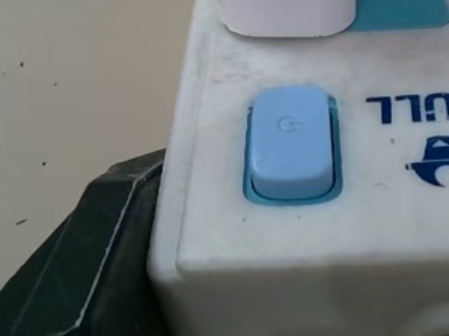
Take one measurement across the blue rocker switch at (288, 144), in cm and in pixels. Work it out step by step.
True size ≈ 1.2 cm
Edges: (246, 144), (336, 144)
Size in pixels = 336 − 246 = 90 px
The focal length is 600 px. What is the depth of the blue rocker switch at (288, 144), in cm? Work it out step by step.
Depth = focal length × true size ÷ size in pixels = 600 × 1.2 ÷ 90 = 8.0 cm
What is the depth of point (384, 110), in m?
0.083
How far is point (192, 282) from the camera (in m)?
0.068
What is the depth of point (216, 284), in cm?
6.9
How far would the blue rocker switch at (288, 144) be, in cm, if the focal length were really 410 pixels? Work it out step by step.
Depth = focal length × true size ÷ size in pixels = 410 × 1.2 ÷ 90 = 5.5 cm
